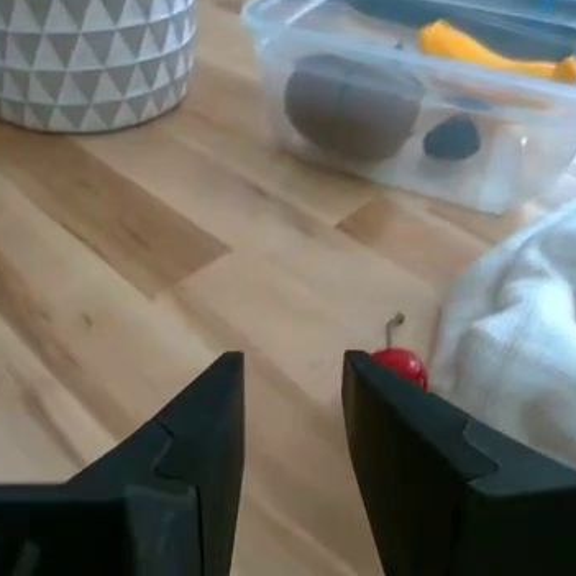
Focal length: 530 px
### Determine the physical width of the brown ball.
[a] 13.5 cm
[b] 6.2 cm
b

